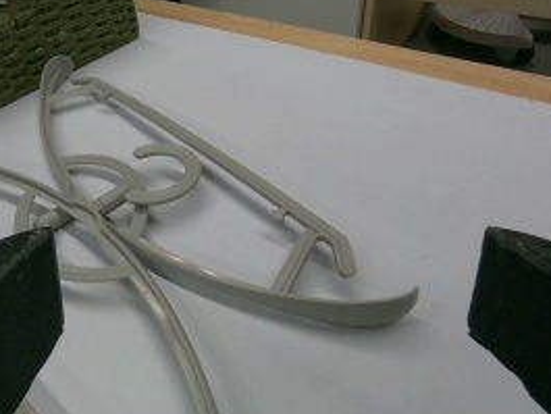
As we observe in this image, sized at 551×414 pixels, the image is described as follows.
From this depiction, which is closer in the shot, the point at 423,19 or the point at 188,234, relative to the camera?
the point at 188,234

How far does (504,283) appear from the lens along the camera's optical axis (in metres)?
0.088

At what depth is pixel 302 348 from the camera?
238mm

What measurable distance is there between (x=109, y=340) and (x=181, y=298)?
4.6cm

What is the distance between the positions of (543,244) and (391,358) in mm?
164

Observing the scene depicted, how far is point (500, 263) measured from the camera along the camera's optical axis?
0.089 metres

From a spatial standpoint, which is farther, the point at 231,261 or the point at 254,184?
the point at 254,184

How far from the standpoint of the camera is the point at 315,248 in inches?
11.38

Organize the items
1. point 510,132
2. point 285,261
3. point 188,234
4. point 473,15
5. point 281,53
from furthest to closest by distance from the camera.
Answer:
point 473,15 → point 281,53 → point 510,132 → point 188,234 → point 285,261

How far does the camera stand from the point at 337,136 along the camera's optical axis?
1.243 feet

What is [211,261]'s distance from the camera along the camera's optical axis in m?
0.280

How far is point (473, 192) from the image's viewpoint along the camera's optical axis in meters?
0.327

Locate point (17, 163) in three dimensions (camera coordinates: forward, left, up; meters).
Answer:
(0.354, 0.214, 0.036)

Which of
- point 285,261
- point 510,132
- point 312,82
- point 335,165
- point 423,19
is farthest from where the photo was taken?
point 423,19

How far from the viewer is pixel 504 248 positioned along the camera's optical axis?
0.288ft

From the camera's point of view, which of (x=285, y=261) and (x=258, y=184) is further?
(x=258, y=184)

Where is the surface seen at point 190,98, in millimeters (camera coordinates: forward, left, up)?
(426, 82, 103)

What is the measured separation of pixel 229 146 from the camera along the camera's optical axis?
36.9cm

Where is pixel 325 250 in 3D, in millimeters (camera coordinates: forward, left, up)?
(287, -30, -27)

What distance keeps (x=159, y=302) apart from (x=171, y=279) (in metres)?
0.028

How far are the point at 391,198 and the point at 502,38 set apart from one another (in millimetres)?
1657

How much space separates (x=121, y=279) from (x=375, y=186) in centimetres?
18.6

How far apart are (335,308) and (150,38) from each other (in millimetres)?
429
